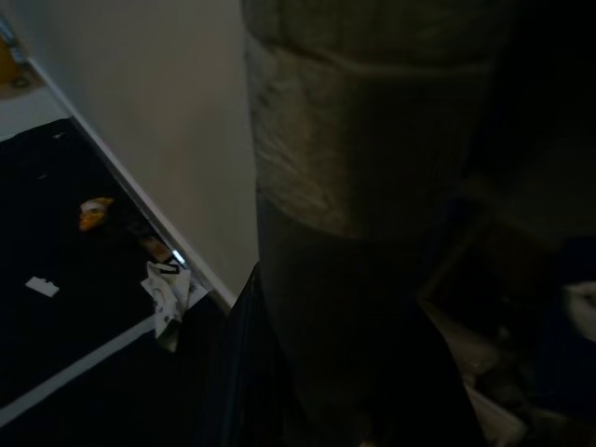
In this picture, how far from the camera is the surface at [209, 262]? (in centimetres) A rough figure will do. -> 77 cm
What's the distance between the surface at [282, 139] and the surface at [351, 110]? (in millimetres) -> 12 mm
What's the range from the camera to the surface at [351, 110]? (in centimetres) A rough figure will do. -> 6 cm
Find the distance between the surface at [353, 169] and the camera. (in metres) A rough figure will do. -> 0.06 m
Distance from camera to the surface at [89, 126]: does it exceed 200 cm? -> no
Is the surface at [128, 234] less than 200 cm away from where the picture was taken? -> yes
